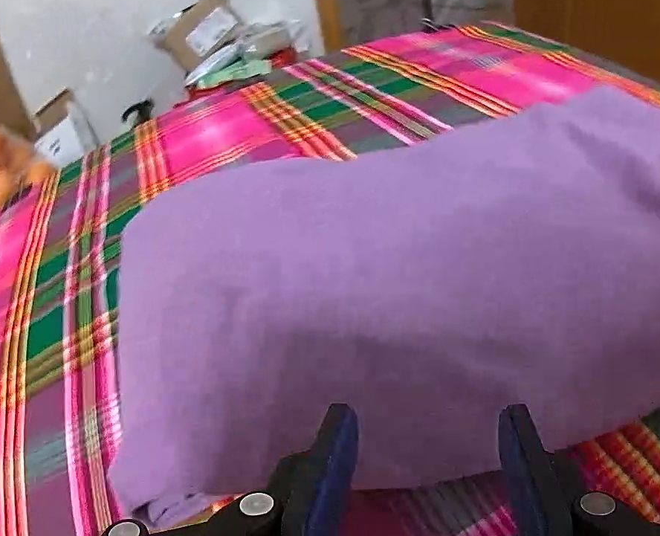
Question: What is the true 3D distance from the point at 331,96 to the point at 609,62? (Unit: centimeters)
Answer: Approximately 30 centimeters

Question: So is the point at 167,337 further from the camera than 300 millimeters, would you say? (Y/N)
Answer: N

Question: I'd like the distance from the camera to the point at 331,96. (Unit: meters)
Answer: Approximately 0.43 meters

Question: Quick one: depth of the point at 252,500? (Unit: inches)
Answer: Approximately 3 inches

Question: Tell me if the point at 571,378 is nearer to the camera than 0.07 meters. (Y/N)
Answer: N

